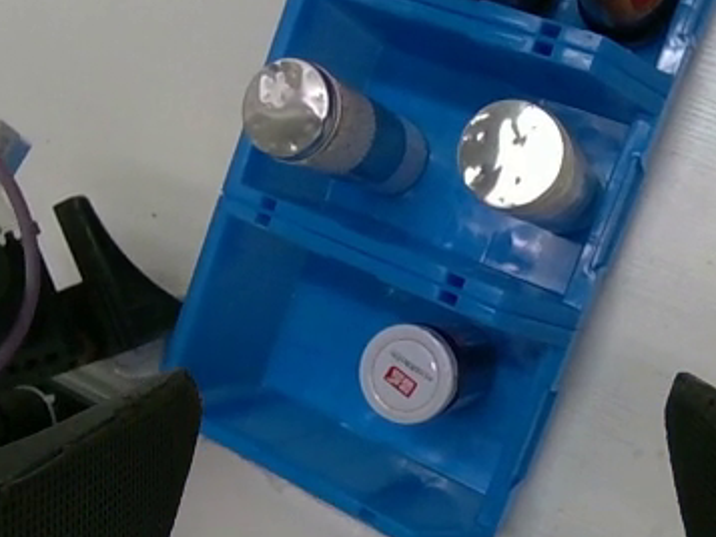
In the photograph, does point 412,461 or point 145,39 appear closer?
point 412,461

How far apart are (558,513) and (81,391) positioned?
434 millimetres

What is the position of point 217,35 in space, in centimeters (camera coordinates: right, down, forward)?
(-11.3, -19.2, 67.3)

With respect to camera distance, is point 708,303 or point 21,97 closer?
point 708,303

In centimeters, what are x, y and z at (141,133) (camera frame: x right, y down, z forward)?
(-18.2, -11.5, 70.3)

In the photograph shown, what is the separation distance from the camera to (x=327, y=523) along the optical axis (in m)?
0.603

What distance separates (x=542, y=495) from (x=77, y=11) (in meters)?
0.579

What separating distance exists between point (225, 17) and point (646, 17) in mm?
350

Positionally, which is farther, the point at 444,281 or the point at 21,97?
the point at 21,97

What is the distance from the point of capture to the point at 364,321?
597 mm

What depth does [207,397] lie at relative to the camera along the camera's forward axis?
56.1cm

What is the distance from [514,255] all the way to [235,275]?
194 mm

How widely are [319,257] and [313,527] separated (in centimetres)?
20.9

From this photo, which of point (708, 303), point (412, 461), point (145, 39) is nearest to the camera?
point (708, 303)

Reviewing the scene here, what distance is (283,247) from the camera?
1.926ft

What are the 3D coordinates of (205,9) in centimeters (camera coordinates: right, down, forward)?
(-12.4, -21.5, 67.9)

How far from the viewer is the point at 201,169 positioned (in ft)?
2.212

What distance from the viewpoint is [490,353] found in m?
0.545

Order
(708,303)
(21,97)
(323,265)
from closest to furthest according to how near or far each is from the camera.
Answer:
1. (708,303)
2. (323,265)
3. (21,97)

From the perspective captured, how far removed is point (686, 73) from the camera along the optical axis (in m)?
0.506

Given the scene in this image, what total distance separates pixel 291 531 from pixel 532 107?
38.9 centimetres

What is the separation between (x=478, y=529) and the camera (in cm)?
49.0

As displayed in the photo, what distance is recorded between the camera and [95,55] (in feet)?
2.396
